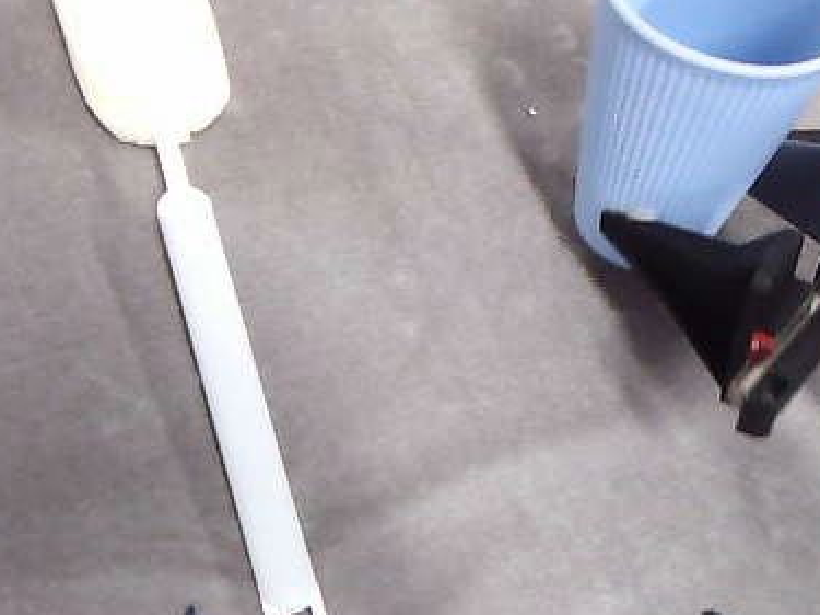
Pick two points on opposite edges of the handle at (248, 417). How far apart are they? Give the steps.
Actual span ≈ 1.8 cm
Opposite edges: (215, 426), (268, 412)
Apparent span = √((268 − 215)² + (426 − 412)²) = 55 px
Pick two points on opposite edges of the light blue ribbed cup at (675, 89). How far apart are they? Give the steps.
Actual span ≈ 7.2 cm
Opposite edges: (589, 80), (806, 105)
Apparent span = √((806 − 589)² + (105 − 80)²) = 218 px
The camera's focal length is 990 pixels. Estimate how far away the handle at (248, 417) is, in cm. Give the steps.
Distance = focal length × actual span ÷ apparent span = 990 × 1.8 ÷ 55 = 32.4 cm
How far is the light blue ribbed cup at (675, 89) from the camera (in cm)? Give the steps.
Distance = focal length × actual span ÷ apparent span = 990 × 7.2 ÷ 218 = 32.7 cm
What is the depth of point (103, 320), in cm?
35.0
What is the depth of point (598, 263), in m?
0.42
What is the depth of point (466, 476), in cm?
36.4
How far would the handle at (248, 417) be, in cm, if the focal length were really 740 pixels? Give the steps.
Distance = focal length × actual span ÷ apparent span = 740 × 1.8 ÷ 55 = 24.2 cm
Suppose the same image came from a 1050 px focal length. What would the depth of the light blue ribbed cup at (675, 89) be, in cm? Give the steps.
Distance = focal length × actual span ÷ apparent span = 1050 × 7.2 ÷ 218 = 34.7 cm
